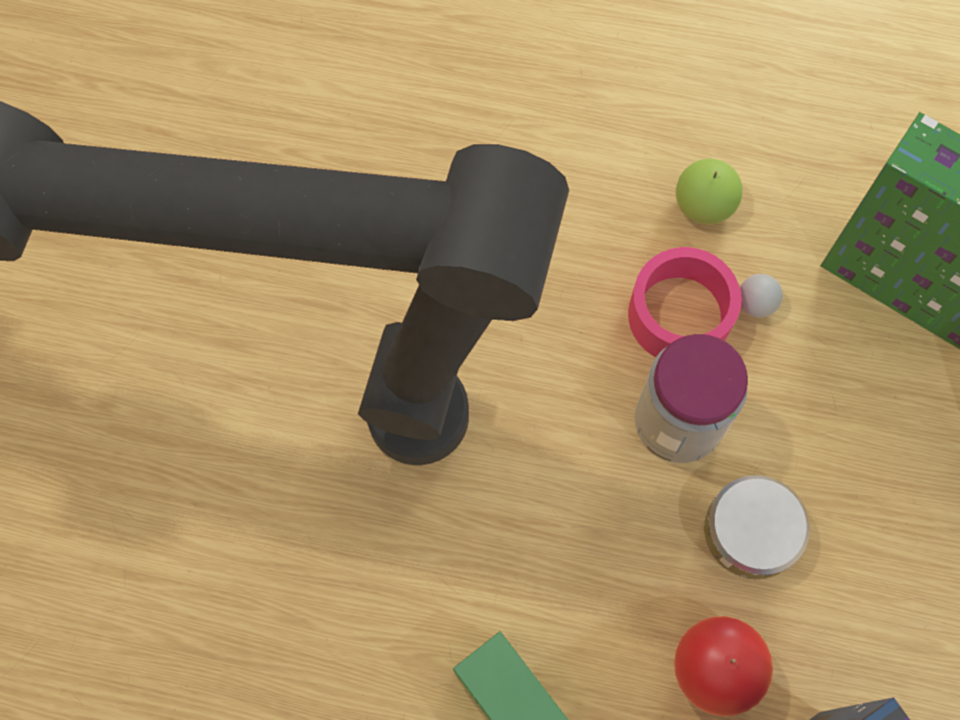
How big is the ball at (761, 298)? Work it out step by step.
Real size: about 3.9 cm
Opposite edges: (761, 274), (761, 317)
Size in pixels = 317 - 274 = 43 px
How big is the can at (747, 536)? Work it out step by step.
Real size: about 8.8 cm
Opposite edges: (720, 564), (793, 491)
Size in pixels = sqrt((793 - 720)^2 + (564 - 491)^2) = 103 px
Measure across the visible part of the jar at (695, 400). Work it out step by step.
Real size: about 7.6 cm
Opposite edges: (648, 377), (733, 419)
Size in pixels = sqrt((733 - 648)^2 + (419 - 377)^2) = 95 px
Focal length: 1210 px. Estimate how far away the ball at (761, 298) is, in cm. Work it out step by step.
Depth = focal length * real size / size in pixels = 1210 * 3.9 / 43 = 109.7 cm
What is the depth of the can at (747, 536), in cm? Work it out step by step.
Depth = focal length * real size / size in pixels = 1210 * 8.8 / 103 = 103.4 cm
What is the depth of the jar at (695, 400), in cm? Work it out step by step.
Depth = focal length * real size / size in pixels = 1210 * 7.6 / 95 = 96.8 cm
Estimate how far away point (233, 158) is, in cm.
117.6
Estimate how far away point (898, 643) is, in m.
1.019
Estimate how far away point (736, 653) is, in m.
0.948
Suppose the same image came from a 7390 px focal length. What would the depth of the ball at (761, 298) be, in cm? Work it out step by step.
Depth = focal length * real size / size in pixels = 7390 * 3.9 / 43 = 670.3 cm
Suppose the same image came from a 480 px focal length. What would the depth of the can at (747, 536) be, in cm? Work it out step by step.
Depth = focal length * real size / size in pixels = 480 * 8.8 / 103 = 41.0 cm
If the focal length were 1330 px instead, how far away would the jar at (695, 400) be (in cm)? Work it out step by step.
Depth = focal length * real size / size in pixels = 1330 * 7.6 / 95 = 106.4 cm
